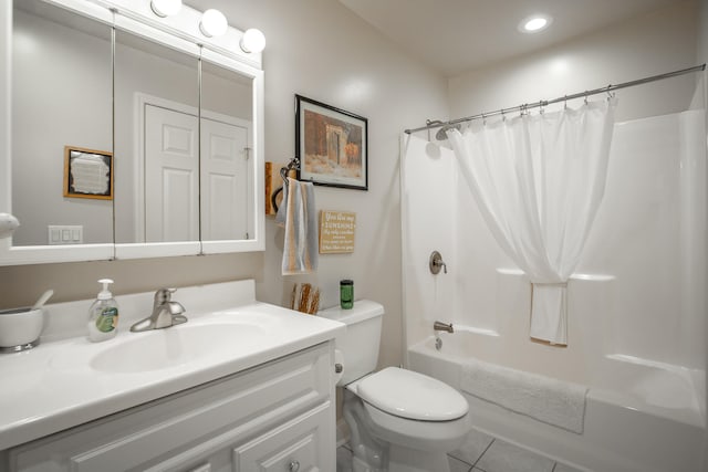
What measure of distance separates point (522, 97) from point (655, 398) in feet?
6.55

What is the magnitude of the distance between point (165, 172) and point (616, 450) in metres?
2.26

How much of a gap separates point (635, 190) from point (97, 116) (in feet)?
8.78

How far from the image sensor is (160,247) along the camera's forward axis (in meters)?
1.16

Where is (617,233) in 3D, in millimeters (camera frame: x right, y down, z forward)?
(1631, -14, 2107)

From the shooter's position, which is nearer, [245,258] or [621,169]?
[245,258]

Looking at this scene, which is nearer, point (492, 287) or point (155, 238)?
point (155, 238)

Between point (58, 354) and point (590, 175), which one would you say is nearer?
point (58, 354)

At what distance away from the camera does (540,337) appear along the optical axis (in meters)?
2.03

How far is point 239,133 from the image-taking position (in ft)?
4.57

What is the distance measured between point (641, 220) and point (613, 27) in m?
1.22

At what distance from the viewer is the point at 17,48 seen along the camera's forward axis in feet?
3.00

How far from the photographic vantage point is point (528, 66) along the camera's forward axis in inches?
96.1

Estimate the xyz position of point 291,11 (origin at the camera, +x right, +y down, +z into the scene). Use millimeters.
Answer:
(-299, -1074, 1631)

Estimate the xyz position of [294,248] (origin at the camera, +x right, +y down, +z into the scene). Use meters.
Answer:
(-0.25, 0.05, 1.46)

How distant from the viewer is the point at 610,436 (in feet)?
5.22

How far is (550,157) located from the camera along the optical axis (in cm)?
196

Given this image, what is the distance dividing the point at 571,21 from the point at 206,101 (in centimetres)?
217

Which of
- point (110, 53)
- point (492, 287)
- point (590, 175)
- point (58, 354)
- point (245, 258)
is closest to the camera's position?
point (58, 354)

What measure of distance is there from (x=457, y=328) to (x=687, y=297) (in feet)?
4.35

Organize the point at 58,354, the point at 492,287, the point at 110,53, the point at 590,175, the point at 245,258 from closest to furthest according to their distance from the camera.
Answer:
the point at 58,354 → the point at 110,53 → the point at 245,258 → the point at 590,175 → the point at 492,287

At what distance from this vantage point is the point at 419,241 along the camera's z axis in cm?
236

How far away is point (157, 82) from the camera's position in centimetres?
118
